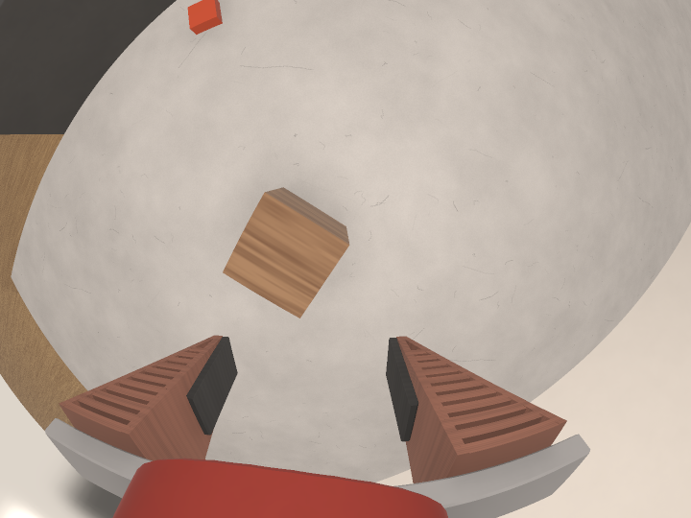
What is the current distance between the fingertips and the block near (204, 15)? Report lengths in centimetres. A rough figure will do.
21 cm.
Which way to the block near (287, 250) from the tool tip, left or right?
Left.
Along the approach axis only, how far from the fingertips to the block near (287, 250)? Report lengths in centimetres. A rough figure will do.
5 cm.
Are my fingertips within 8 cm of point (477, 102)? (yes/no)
No.
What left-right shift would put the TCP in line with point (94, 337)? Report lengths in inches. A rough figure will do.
10 in left.
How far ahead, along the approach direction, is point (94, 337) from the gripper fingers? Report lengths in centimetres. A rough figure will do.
10 cm.
